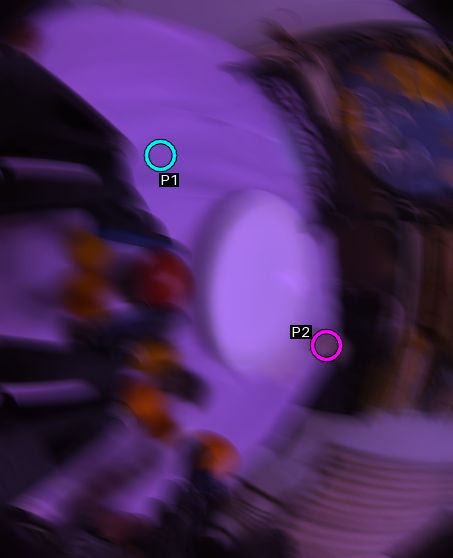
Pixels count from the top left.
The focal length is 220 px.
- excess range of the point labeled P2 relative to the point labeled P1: 27.3 cm.
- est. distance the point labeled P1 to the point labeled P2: 50.0 cm.
